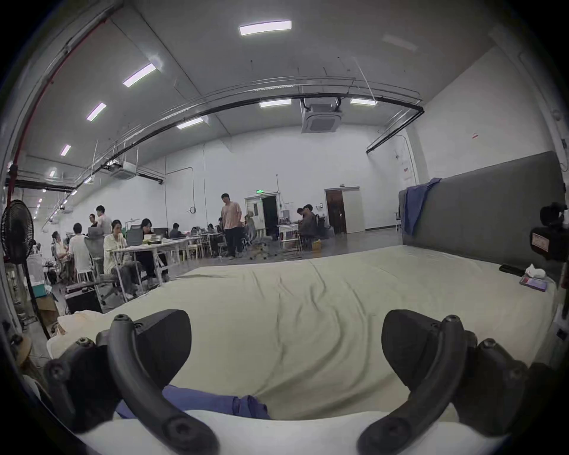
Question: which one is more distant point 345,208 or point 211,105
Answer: point 345,208

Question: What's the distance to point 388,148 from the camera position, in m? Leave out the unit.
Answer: 6.87

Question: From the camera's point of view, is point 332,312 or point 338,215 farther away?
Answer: point 338,215

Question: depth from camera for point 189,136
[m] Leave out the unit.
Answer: 6.20

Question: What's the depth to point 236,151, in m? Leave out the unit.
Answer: 7.19

